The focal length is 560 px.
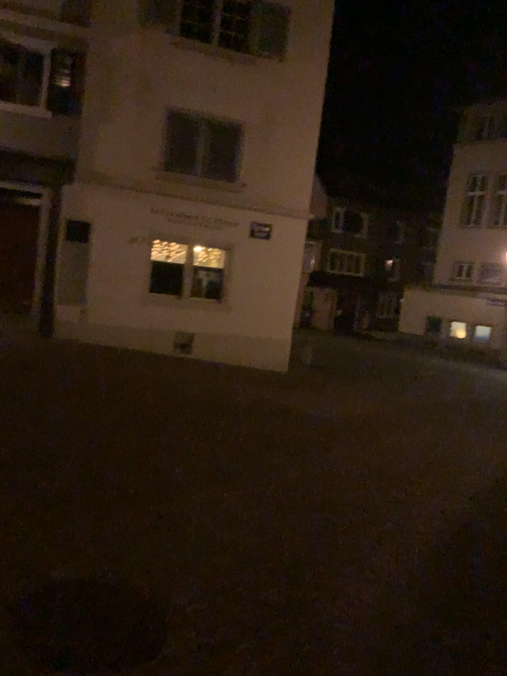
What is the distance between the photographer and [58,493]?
395 cm

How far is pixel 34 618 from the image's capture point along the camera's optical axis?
8.48 ft

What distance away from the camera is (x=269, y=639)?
2791 mm

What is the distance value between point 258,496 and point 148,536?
1.30 metres

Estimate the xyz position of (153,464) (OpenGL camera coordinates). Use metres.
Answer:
(-0.86, -1.16, -4.88)

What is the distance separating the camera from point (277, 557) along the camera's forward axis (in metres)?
3.69

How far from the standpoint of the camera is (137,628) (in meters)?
2.66

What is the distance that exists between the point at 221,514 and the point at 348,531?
1.00 meters

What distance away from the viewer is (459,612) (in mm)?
3414

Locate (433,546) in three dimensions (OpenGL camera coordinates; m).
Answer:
(1.40, -1.67, -4.37)

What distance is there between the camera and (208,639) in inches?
106

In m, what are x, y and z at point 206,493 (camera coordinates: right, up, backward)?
(-0.37, -1.30, -4.50)

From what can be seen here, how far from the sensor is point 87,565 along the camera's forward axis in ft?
10.2

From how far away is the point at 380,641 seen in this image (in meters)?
2.99
